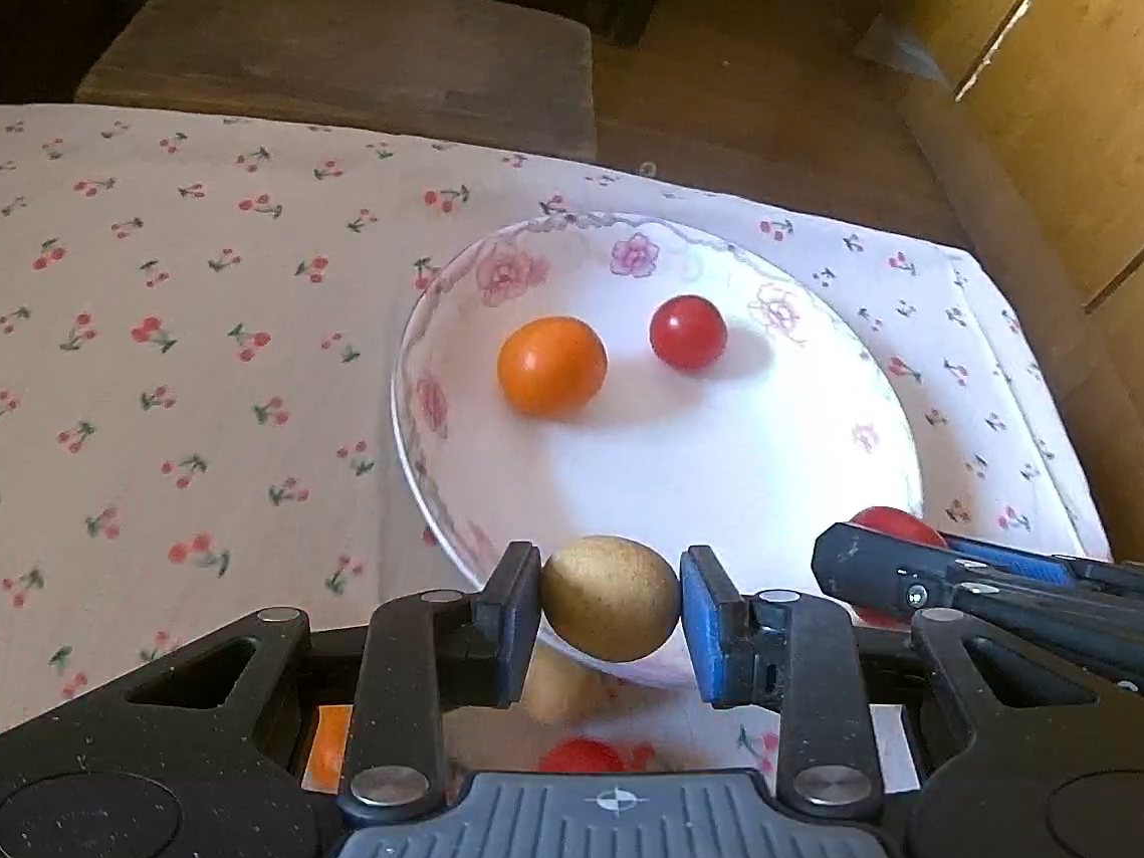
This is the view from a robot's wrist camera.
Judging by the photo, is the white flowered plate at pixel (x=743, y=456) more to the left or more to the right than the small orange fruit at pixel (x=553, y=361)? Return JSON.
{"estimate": "right"}
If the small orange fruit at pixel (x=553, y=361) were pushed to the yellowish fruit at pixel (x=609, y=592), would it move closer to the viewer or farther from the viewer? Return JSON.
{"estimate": "closer"}
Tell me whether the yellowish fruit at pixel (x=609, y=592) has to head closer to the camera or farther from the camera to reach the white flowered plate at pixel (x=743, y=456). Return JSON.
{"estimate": "farther"}
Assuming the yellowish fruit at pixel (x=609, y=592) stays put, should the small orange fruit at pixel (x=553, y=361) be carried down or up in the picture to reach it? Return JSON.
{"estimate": "down"}
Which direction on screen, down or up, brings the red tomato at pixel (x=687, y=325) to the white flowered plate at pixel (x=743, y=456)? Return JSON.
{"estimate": "down"}
